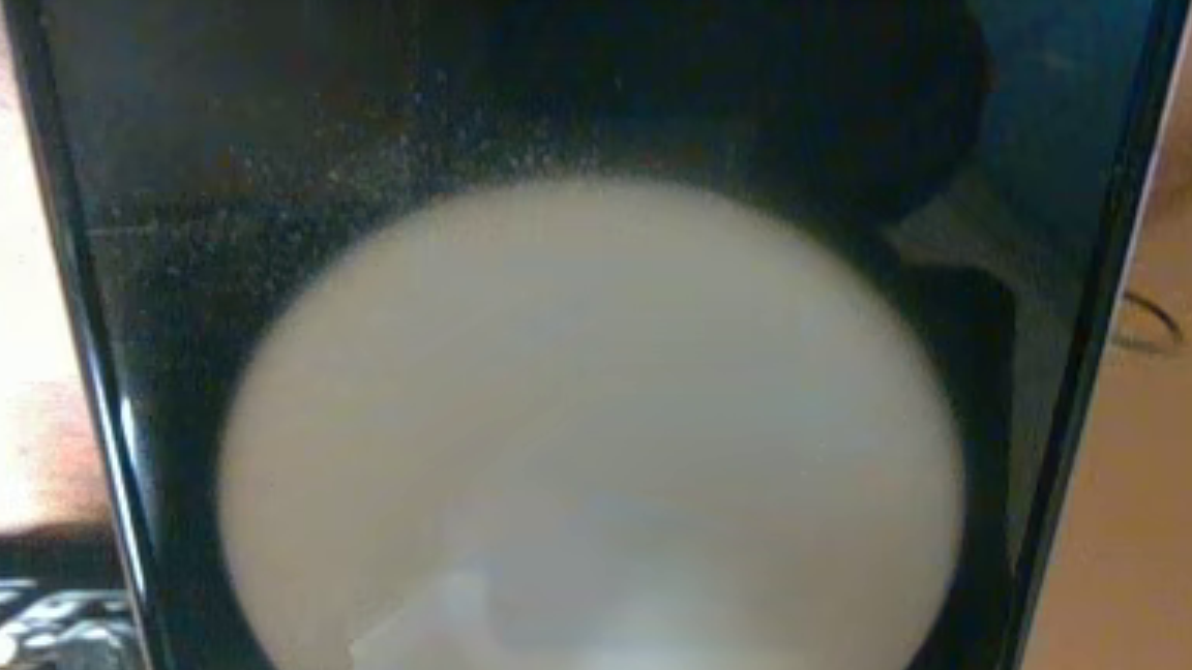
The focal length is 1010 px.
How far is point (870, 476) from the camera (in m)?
0.077
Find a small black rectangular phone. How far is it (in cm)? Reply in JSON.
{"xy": [591, 203], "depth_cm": 6.9}
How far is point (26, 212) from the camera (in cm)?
29.6
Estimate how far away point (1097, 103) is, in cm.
6.5
